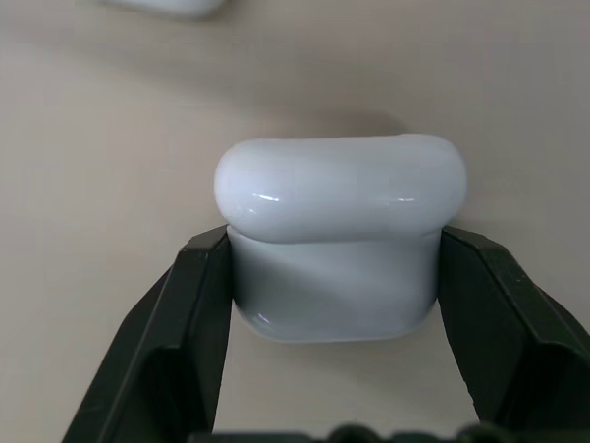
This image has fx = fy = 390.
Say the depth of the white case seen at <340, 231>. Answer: 8.0 centimeters.
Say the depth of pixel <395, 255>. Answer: 8.6 centimeters.
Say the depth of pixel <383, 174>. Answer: 7.6 centimeters.
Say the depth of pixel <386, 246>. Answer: 8.6 centimeters.
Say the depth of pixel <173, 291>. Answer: 6.9 centimeters.
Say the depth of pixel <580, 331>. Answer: 6.2 centimeters.
